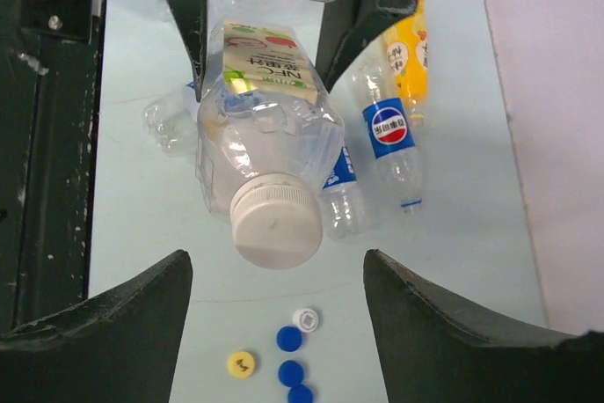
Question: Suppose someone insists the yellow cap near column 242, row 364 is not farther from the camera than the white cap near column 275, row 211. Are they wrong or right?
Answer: Wrong.

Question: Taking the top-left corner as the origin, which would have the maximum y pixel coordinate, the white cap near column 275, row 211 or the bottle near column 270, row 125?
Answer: The white cap.

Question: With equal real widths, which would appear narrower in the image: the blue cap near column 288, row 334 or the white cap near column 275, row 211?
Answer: The blue cap.

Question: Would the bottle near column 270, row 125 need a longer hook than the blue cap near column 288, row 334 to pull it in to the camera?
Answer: No.

